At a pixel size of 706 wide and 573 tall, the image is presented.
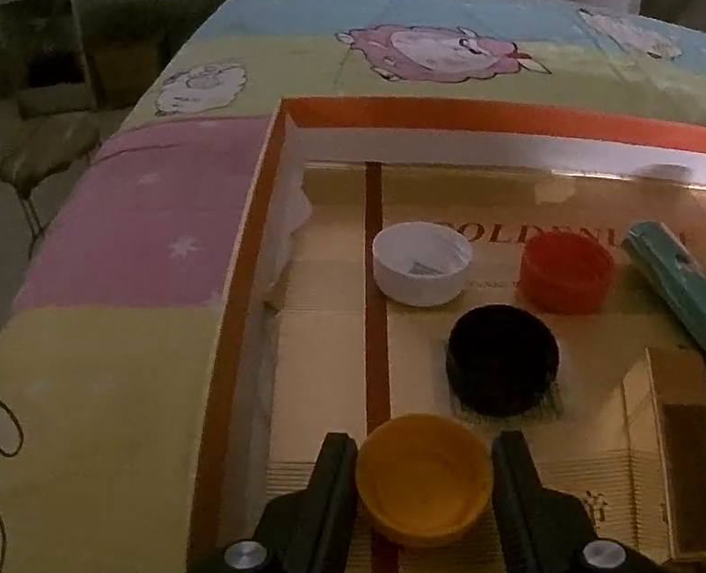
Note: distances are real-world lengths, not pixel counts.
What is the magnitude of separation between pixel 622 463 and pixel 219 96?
26.1cm

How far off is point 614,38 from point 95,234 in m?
0.401

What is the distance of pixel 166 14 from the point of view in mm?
1624

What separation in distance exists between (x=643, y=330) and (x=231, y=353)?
126 millimetres

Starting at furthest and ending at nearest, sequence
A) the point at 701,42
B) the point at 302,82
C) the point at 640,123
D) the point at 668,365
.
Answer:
1. the point at 701,42
2. the point at 302,82
3. the point at 640,123
4. the point at 668,365

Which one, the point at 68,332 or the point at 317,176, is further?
the point at 317,176

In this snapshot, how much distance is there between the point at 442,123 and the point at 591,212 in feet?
0.229

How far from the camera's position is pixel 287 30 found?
36.9cm

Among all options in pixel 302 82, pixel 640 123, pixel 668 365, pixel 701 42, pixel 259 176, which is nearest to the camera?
pixel 668 365

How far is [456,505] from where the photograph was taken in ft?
0.381

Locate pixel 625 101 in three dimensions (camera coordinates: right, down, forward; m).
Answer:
(0.161, -0.114, 0.293)

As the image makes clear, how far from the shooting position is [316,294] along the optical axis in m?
0.175

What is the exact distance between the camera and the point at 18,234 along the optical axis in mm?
1229

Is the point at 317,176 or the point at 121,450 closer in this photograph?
the point at 121,450

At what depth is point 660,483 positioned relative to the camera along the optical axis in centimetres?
11.2

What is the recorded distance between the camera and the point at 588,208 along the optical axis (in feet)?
0.688

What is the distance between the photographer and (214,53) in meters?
0.340

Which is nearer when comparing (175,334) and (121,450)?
(121,450)

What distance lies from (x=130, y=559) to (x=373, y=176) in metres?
0.166

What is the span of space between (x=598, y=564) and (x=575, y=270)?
0.113 metres

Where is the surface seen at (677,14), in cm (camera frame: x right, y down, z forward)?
(82.9, -73.7, 116.2)

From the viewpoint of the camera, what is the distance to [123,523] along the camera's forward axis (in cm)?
12.4

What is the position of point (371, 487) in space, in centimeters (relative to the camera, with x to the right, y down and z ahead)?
(0.3, 4.5, 12.0)
